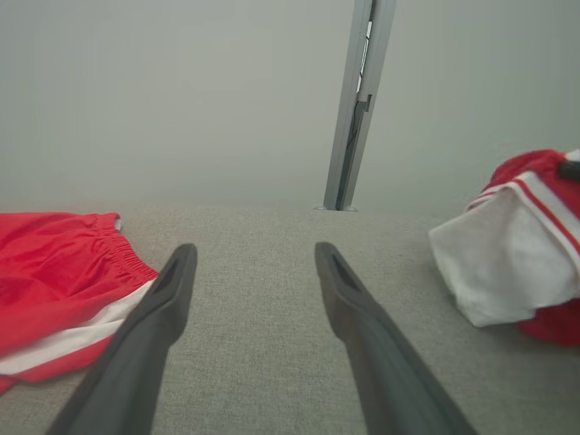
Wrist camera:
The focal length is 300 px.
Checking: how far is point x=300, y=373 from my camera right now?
Depth: 7.8 inches.
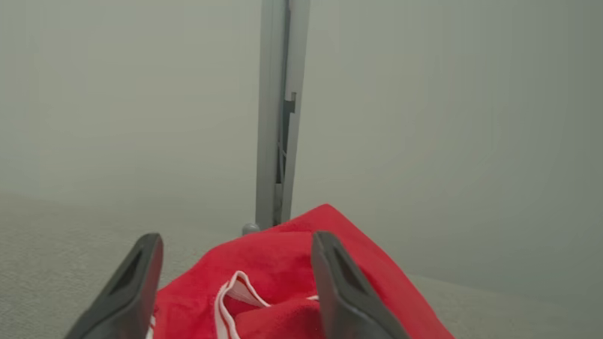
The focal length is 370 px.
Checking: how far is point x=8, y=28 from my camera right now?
Depth: 28.6 inches.
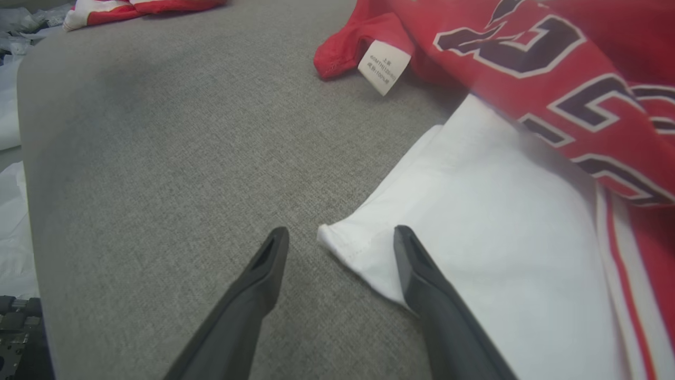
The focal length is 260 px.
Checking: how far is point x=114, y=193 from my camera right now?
Depth: 5.8 inches.
